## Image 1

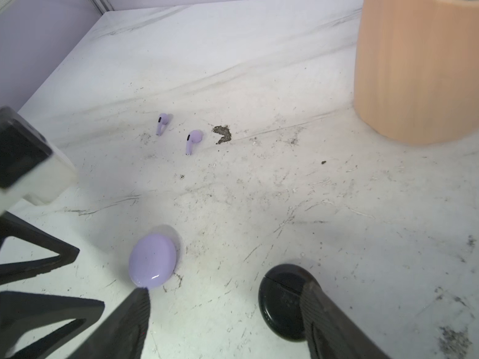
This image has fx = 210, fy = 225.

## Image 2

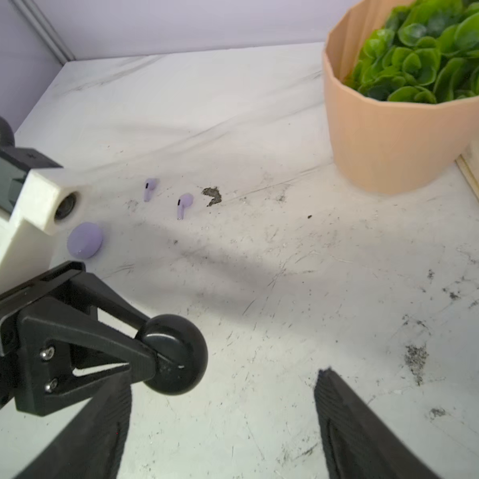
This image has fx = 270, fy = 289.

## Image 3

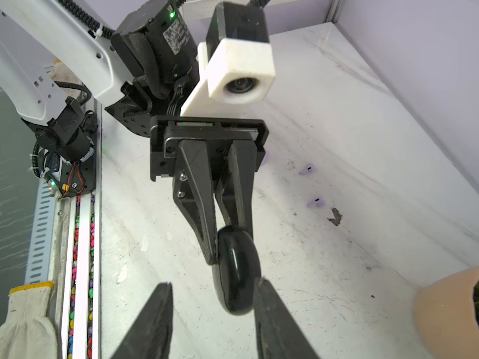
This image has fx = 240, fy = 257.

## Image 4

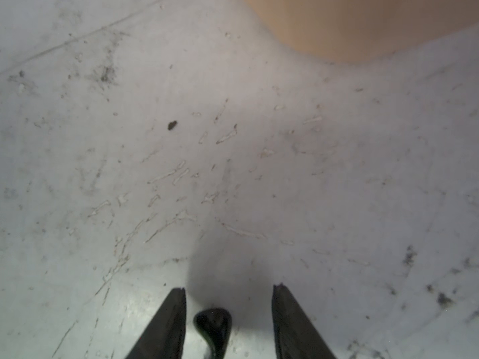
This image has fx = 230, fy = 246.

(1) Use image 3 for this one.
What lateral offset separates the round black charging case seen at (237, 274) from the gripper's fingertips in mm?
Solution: 17 millimetres right
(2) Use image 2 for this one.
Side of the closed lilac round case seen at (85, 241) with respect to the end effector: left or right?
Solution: Left
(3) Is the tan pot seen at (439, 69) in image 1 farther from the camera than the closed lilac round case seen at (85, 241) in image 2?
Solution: No
